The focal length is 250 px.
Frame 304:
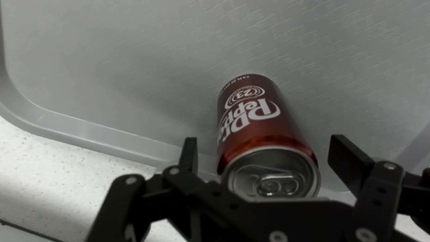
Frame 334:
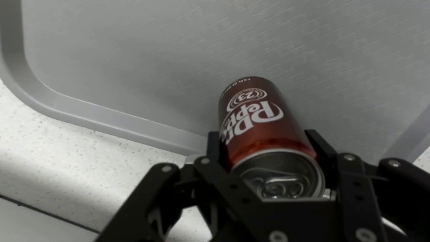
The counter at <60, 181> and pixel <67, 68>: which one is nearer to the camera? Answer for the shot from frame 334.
pixel <67, 68>

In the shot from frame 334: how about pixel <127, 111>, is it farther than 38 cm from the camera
no

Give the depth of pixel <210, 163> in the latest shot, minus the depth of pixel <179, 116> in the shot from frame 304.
-11.1 cm

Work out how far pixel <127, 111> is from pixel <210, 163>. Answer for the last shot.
16.0 cm

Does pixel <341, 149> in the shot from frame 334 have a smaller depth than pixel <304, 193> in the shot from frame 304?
no

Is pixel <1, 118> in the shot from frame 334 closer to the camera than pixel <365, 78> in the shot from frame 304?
no

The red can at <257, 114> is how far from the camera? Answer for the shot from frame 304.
14.8 cm

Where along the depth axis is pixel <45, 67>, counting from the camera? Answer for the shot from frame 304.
20.9 cm

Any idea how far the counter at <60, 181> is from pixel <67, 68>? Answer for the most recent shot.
15.7 cm

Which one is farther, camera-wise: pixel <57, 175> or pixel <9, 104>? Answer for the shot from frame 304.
pixel <57, 175>

